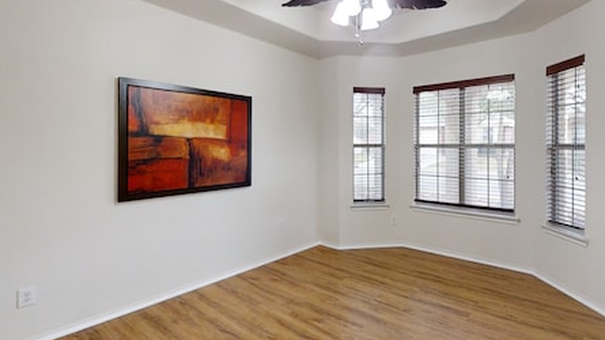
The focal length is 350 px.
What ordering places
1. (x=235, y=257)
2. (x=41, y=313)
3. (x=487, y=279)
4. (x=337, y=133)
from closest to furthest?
(x=41, y=313) → (x=487, y=279) → (x=235, y=257) → (x=337, y=133)

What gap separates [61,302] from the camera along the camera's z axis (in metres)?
2.84

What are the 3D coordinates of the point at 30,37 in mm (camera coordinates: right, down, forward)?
(-1809, -899, 2706)

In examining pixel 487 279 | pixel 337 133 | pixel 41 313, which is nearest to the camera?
pixel 41 313

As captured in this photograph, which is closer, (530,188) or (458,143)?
(530,188)

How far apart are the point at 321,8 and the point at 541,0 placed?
228 centimetres

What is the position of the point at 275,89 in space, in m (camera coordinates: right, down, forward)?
(-0.29, -0.98, 4.35)

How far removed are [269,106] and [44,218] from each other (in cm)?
236

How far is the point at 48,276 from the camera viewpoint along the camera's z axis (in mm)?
2797

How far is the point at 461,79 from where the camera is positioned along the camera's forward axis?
4024 mm

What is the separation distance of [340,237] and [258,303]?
1.81 metres

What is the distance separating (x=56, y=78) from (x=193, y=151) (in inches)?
44.6

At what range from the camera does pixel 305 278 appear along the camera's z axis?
369 centimetres

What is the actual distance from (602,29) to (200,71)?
3.55 m

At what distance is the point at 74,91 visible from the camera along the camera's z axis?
2.89m

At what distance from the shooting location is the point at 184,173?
3.49 m

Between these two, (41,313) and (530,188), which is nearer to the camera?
(41,313)

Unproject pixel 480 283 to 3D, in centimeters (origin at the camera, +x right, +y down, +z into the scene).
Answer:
(179, 114, 327)

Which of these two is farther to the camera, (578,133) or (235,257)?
(235,257)

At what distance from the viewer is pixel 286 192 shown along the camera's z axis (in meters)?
4.52

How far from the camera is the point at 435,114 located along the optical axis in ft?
14.2

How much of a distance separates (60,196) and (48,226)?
22 centimetres

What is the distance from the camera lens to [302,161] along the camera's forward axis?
4719 mm
